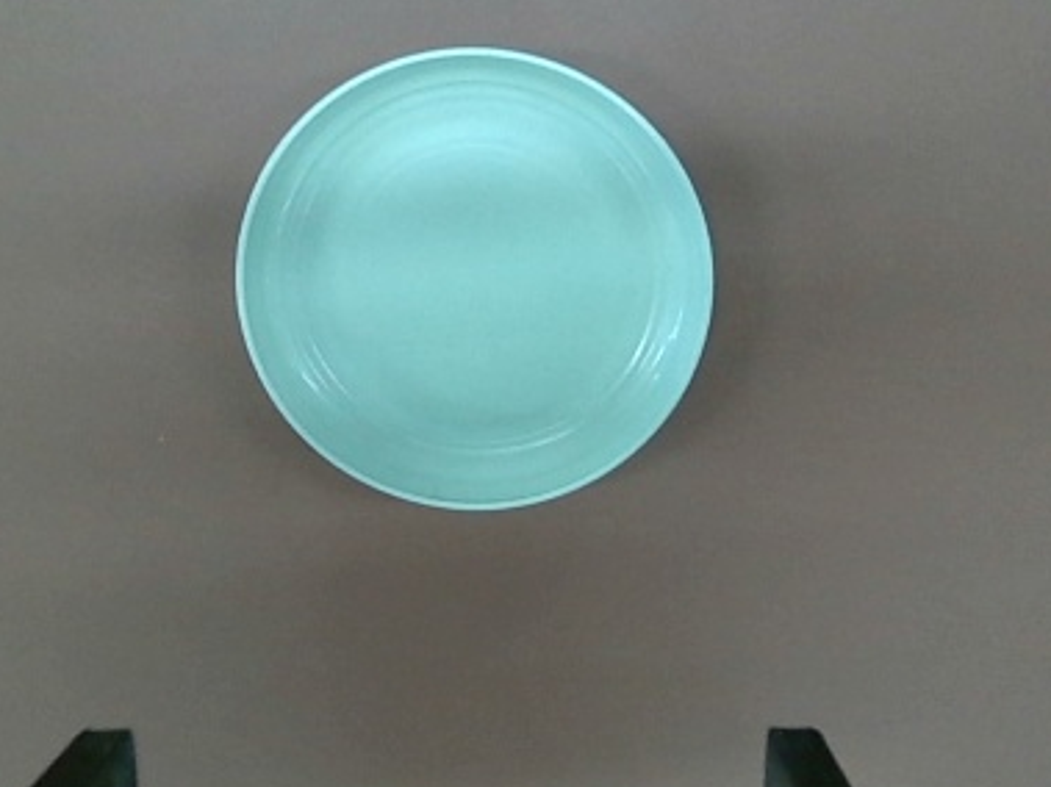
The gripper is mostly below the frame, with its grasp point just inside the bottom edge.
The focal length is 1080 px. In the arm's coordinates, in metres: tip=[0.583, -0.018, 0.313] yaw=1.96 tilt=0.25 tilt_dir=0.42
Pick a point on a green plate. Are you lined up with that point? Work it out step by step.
Green plate: at (472, 259)
Spot straight below the gripper: (489, 252)
Error right in the picture ≈ -0.007 m
Error up in the picture ≈ -0.002 m
Picture right, in the arm's axes = (cos(yaw), sin(yaw)) = (cos(1.96), sin(1.96)) = (-0.379, 0.925)
Picture up, in the arm's axes = (-sin(yaw), cos(yaw)) = (-0.925, -0.379)
Move = error right × picture right + error up × picture up = -0.007 × (-0.379, 0.925) + (-0.002) × (-0.925, -0.379) = (0.005, -0.006) m
New position = tip + move = (0.583, -0.018) + (0.005, -0.006) = (0.588, -0.024) m
Length of the move = √(0.005² + (-0.006)²) = 0.008 m
Lined up (within 0.02 m)? 0.008 < 0.02, so yes
